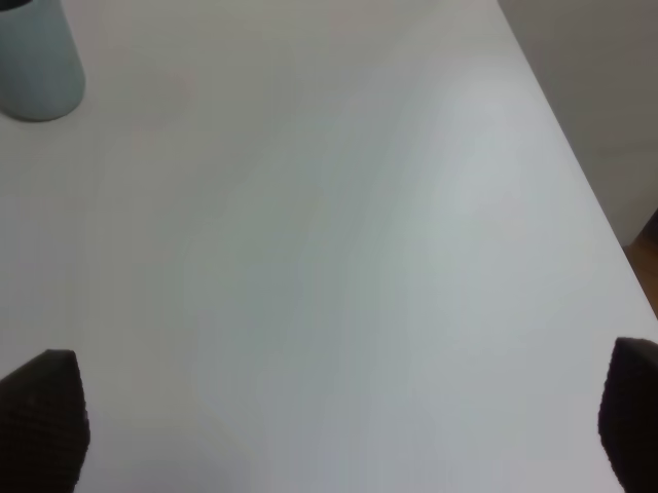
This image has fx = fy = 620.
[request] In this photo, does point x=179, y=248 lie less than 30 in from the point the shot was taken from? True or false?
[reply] True
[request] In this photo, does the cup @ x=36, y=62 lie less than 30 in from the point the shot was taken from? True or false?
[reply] True
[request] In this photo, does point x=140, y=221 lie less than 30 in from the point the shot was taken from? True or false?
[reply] True
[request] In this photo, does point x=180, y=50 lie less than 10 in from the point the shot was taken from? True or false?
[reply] False
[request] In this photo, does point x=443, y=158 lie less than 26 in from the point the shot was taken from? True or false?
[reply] True
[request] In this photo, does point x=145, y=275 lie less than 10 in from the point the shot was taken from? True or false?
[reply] False
